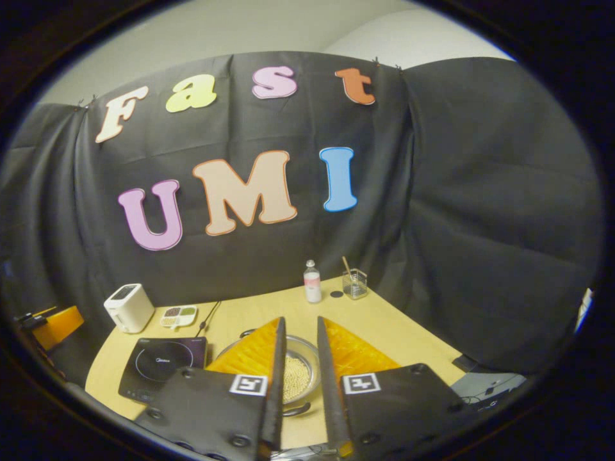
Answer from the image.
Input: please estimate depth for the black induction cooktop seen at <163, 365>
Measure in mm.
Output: Around 327 mm
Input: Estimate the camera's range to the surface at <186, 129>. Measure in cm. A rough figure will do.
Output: Around 61 cm
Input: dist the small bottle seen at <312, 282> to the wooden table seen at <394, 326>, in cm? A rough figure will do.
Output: Around 35 cm
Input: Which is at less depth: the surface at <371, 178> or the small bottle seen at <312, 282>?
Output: The small bottle seen at <312, 282>
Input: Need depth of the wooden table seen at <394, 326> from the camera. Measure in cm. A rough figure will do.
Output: Around 54 cm
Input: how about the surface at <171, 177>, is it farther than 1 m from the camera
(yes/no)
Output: No
